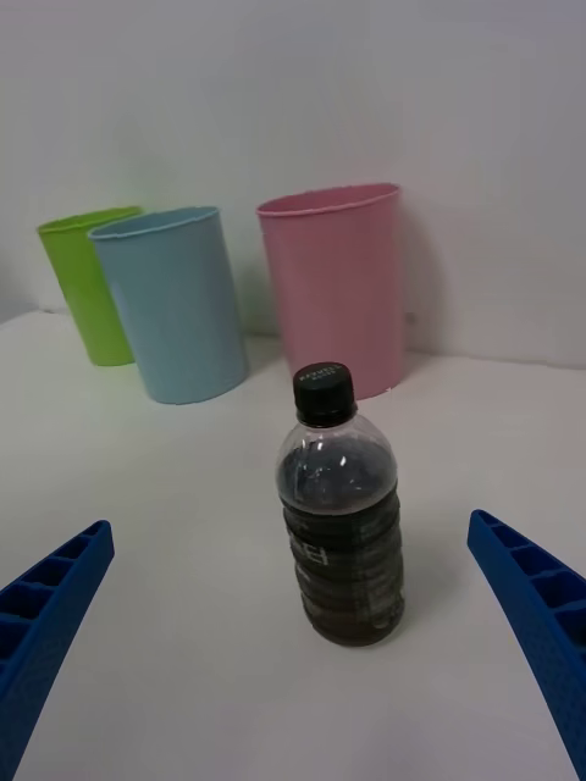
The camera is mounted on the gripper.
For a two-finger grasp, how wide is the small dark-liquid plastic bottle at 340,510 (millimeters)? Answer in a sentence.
The real width of the small dark-liquid plastic bottle at 340,510 is roughly 65 millimeters.
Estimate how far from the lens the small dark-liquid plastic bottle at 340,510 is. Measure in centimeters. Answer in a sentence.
The z-distance from the camera to the small dark-liquid plastic bottle at 340,510 is 24.6 centimeters.
